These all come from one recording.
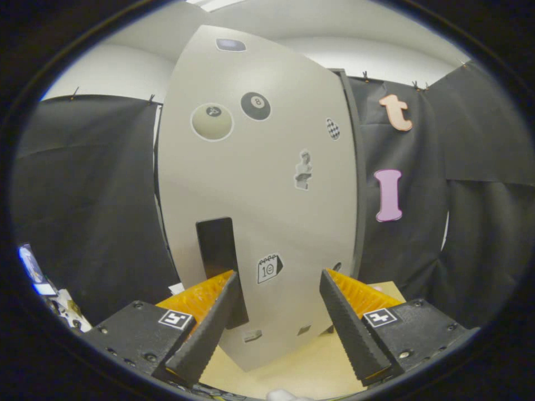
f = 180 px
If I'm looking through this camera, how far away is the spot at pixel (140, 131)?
82.6 cm
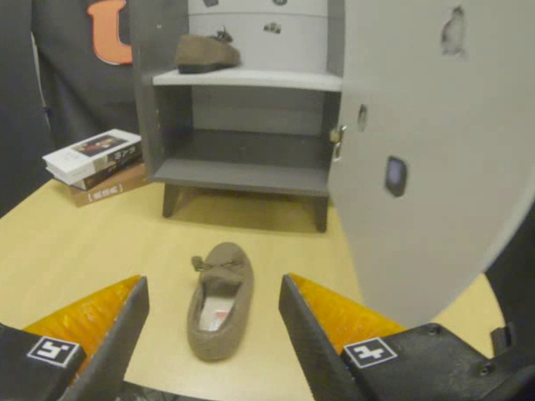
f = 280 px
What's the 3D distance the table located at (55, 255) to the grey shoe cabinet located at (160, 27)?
56.8 cm
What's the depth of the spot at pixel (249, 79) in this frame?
44.4 cm
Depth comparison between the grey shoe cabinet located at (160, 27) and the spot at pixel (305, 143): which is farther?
the spot at pixel (305, 143)
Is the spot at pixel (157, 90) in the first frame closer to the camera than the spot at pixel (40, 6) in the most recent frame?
no
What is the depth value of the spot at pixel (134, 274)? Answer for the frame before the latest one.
75.5 cm
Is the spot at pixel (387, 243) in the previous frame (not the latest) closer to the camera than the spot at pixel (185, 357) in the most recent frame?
no
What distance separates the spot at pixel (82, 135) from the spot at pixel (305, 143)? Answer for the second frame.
84.3 cm
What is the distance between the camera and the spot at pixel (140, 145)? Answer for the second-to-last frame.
84.2 cm
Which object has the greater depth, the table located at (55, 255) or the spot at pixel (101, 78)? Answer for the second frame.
the spot at pixel (101, 78)
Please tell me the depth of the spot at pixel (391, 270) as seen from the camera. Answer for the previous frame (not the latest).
82.3 cm
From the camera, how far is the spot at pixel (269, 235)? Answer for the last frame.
59.6 cm
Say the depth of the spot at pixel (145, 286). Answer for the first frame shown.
79.8 cm
